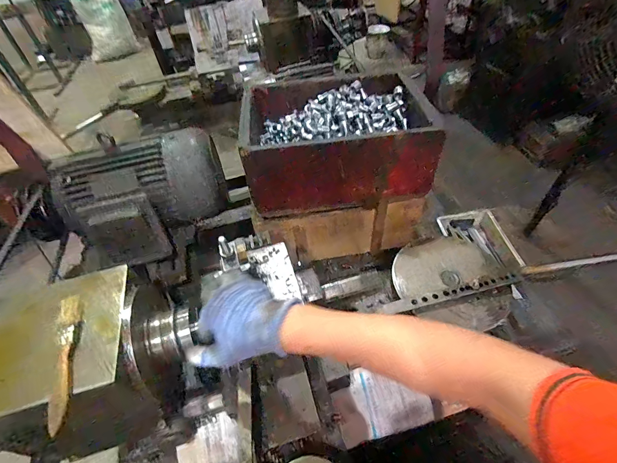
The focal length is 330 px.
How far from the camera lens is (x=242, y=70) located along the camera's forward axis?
4.156ft

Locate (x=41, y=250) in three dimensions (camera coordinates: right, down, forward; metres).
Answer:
(-0.515, 0.036, 0.629)

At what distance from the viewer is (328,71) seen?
0.935 m

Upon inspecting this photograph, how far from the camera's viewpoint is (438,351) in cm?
29.3

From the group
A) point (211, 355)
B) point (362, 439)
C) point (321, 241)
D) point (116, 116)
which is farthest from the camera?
point (116, 116)

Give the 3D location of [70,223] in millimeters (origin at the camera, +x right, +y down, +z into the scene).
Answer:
(-483, -17, 663)

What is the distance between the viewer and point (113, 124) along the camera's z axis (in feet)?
4.352

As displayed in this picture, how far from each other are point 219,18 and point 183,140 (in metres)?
2.322

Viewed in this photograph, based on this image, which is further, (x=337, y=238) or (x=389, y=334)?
(x=337, y=238)

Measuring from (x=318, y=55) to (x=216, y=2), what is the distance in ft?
5.574

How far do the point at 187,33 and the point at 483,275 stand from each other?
2679 millimetres

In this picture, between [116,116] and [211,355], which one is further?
[116,116]

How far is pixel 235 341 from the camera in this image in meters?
0.350

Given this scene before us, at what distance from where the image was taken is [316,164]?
1.929 ft

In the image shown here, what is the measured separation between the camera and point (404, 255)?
0.593 metres

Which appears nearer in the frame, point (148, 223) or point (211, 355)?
point (211, 355)

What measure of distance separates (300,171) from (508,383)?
1.466 ft

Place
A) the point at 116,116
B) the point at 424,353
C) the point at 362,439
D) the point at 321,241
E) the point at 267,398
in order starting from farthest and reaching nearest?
the point at 116,116 > the point at 321,241 > the point at 362,439 > the point at 267,398 > the point at 424,353

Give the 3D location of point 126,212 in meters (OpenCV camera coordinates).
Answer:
(-0.323, -0.033, 0.581)

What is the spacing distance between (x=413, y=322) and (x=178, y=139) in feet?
1.812

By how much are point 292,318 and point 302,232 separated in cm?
34.9

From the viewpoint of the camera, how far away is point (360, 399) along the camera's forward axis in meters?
0.548

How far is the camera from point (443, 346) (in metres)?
0.294
